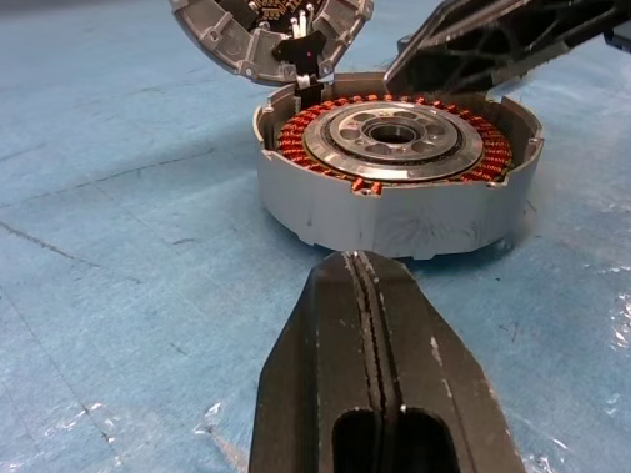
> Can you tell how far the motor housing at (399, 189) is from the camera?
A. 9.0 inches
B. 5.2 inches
B. 5.2 inches
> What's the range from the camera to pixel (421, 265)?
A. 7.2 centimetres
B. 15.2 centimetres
B. 15.2 centimetres
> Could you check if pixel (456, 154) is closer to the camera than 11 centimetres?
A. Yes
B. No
B. No
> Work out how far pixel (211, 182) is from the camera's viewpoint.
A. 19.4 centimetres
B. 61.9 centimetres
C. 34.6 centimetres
A. 19.4 centimetres
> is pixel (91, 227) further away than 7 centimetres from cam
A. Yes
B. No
A. Yes
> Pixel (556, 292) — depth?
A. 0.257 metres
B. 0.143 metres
B. 0.143 metres
